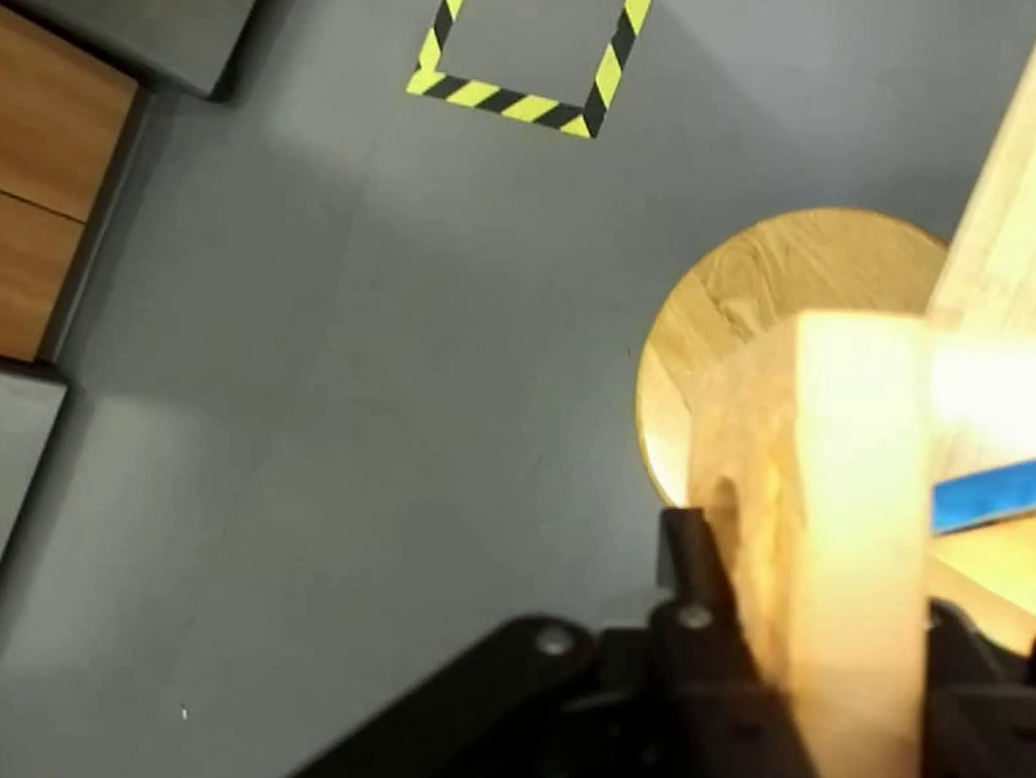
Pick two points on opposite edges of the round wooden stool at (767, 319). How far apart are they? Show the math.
Actual size ≈ 30.3 cm
Opposite edges: (638, 423), (893, 218)
Size in the image = sqrt((893 - 638)^2 + (423 - 218)^2) = 327 px
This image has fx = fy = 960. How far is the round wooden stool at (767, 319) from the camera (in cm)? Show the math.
Distance = focal length * actual size / size in the image = 960 * 30.3 / 327 = 89.0 cm
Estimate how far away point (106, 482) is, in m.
2.312
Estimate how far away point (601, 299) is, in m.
1.750
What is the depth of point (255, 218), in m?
2.178
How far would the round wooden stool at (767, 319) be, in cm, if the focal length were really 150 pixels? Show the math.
Distance = focal length * actual size / size in the image = 150 * 30.3 / 327 = 13.9 cm
